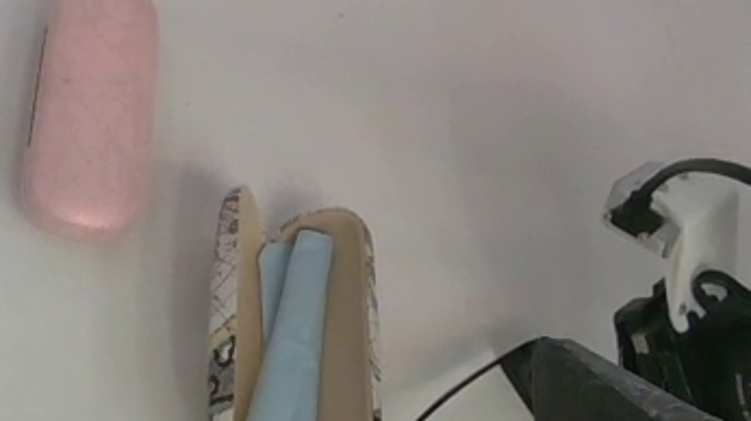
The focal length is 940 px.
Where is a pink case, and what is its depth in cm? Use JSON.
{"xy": [92, 105], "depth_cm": 46.9}
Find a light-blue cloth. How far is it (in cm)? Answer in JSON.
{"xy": [285, 406], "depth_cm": 46.8}
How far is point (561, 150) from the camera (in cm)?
65.8
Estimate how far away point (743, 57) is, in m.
0.808
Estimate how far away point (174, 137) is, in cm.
52.8
